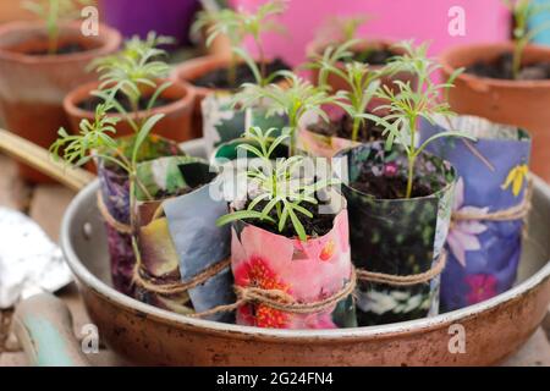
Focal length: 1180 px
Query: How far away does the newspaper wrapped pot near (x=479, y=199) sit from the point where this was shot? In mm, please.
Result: 649 millimeters
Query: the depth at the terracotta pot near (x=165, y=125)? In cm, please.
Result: 81.3 centimeters
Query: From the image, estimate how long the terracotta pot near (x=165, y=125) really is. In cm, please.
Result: 8.9 centimeters
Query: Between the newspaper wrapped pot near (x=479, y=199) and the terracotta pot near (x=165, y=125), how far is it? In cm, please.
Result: 25.4 centimeters
